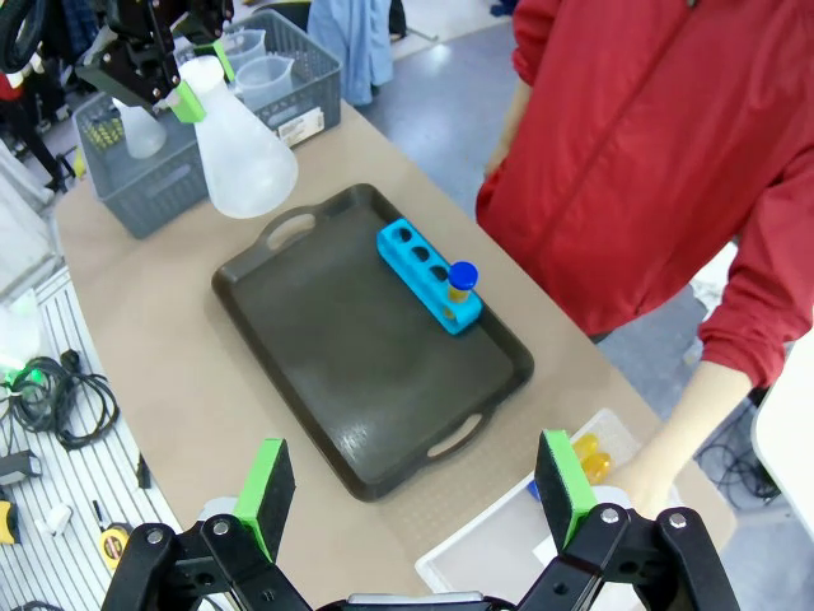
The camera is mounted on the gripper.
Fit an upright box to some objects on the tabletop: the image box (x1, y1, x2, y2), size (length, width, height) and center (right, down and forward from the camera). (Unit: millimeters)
1. dark brown tray: [212, 185, 533, 500], [419, 286, 16], [-64, 20, 620] mm

